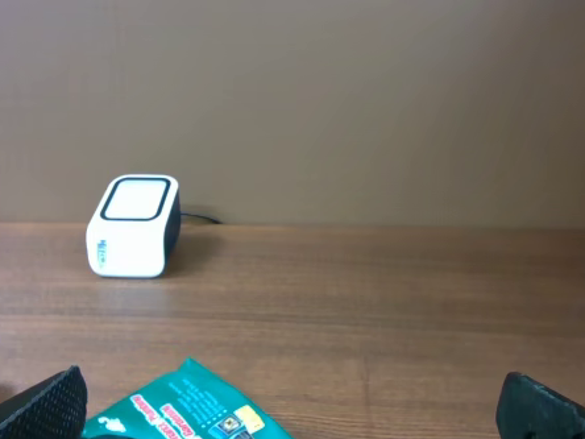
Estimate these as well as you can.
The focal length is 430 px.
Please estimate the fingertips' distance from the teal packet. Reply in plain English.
The distance from the fingertips to the teal packet is 0.221m.
